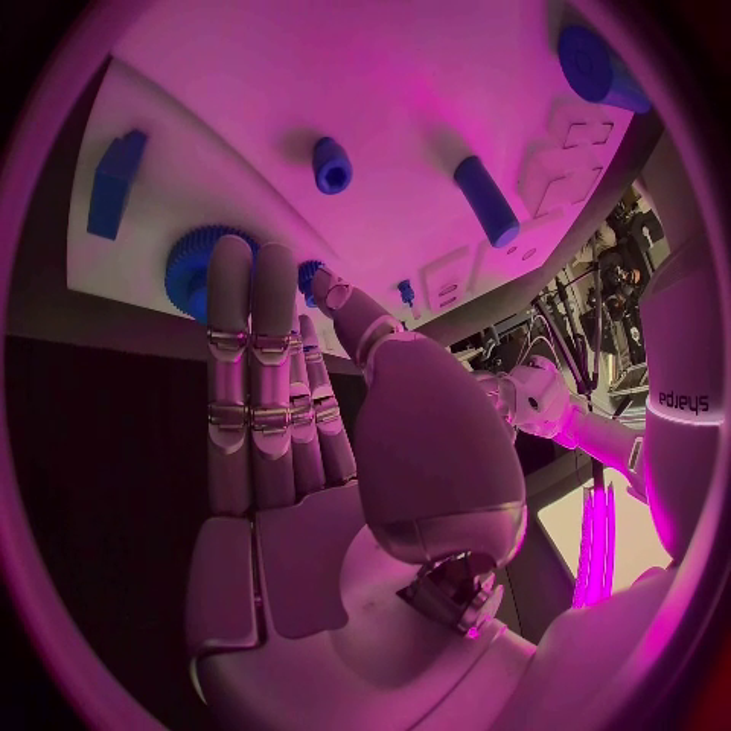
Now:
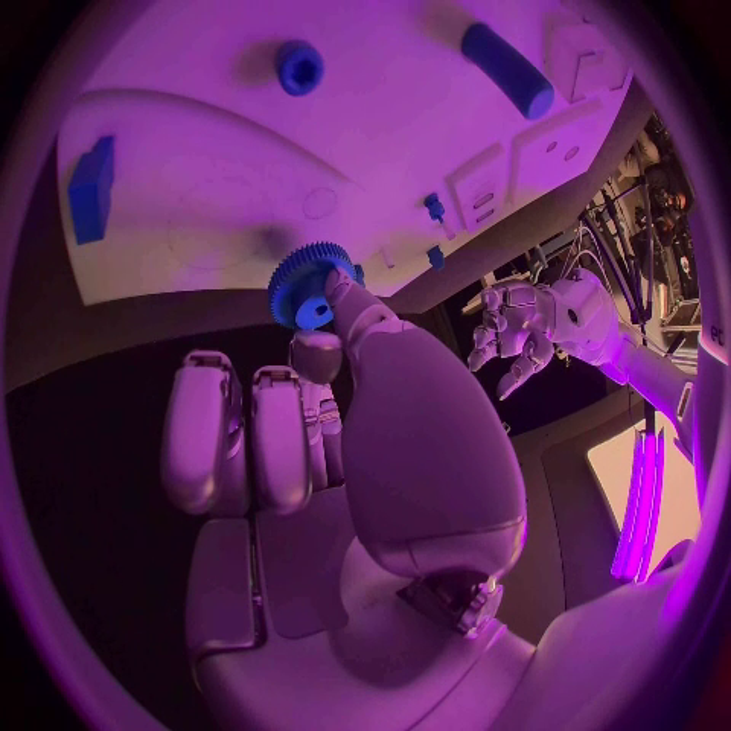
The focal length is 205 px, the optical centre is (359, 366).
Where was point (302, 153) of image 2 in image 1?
[309, 228]
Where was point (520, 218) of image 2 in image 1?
[478, 303]
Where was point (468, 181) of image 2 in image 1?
[438, 274]
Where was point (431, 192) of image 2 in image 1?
[405, 279]
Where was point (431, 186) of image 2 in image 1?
[406, 274]
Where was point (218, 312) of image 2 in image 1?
[193, 345]
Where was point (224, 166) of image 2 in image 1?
[241, 218]
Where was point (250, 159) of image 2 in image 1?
[265, 220]
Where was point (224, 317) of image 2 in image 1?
[198, 350]
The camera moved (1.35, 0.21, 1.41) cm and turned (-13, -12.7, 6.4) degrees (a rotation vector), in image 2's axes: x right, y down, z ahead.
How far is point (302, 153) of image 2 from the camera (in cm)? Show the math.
In image 1: (309, 228)
Lens distortion: too large to triangulate
Estimated depth ≈ 7.7 cm
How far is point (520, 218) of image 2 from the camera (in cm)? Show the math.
In image 1: (478, 303)
Lens distortion: too large to triangulate
Estimated depth ≈ 23.9 cm
